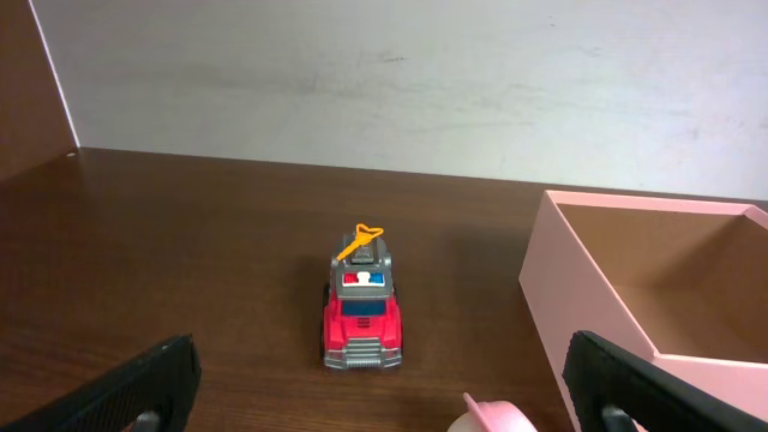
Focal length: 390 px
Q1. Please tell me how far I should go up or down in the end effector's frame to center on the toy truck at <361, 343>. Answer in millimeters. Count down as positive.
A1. 131

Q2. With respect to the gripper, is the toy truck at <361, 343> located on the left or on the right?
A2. left

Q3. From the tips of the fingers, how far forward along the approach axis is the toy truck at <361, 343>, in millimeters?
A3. 139

